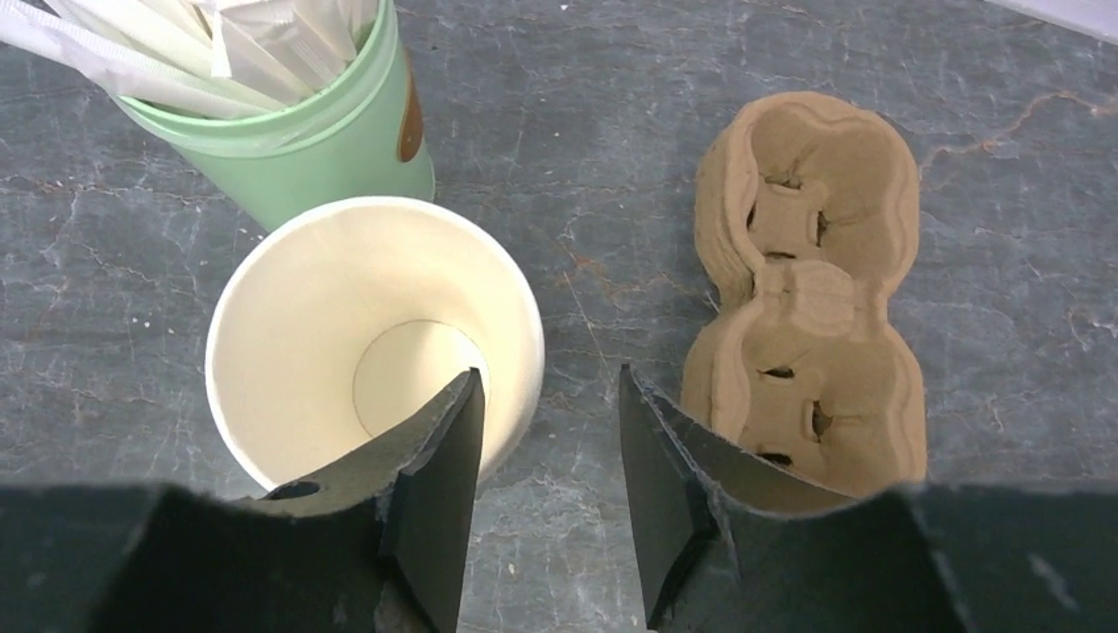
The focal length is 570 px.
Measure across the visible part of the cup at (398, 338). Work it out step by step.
Physical span: about 8.7 cm
Opposite edges: (206, 349), (541, 331)
Span in pixels = sqrt((541 - 206)^2 + (349 - 331)^2) = 335 px
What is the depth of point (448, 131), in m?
0.362
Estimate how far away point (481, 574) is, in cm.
30.8
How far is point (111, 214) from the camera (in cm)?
33.0
